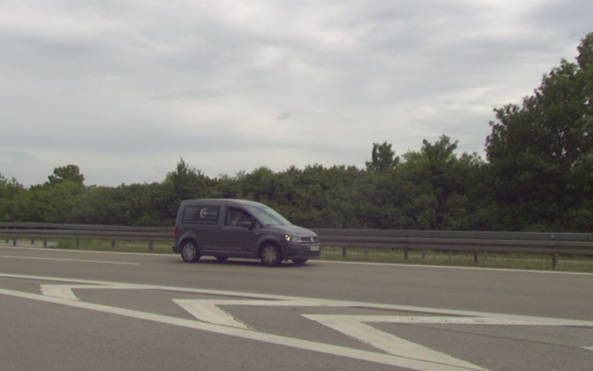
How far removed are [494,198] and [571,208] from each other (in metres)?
4.11

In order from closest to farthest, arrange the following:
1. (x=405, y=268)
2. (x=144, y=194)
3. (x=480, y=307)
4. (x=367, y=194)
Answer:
(x=480, y=307) → (x=405, y=268) → (x=367, y=194) → (x=144, y=194)

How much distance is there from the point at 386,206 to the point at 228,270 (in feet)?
85.9

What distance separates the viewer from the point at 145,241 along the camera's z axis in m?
18.4

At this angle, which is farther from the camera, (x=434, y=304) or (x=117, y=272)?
(x=117, y=272)

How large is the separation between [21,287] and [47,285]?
21.4 inches

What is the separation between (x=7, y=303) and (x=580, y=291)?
9.87 meters

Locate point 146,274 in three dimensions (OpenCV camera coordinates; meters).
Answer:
(-3.48, 2.01, 14.39)

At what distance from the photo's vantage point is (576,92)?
37.0 m

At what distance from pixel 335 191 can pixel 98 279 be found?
30.3 m

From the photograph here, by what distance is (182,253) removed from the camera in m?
17.7

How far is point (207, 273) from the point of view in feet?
47.8

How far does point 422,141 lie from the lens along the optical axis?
41.4 m

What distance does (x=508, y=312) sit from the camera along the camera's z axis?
29.2 feet

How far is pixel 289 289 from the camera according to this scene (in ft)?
37.6

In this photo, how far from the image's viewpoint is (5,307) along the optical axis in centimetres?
934

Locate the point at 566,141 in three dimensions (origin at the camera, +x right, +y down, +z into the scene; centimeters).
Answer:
(1459, -232, 3504)

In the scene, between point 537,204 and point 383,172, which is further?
point 383,172

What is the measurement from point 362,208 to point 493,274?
25.4 meters

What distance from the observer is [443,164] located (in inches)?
1620

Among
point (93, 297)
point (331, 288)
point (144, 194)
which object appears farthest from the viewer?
point (144, 194)

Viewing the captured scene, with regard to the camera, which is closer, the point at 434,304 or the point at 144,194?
the point at 434,304

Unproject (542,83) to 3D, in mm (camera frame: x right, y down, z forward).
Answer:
(14228, -5714, 37468)
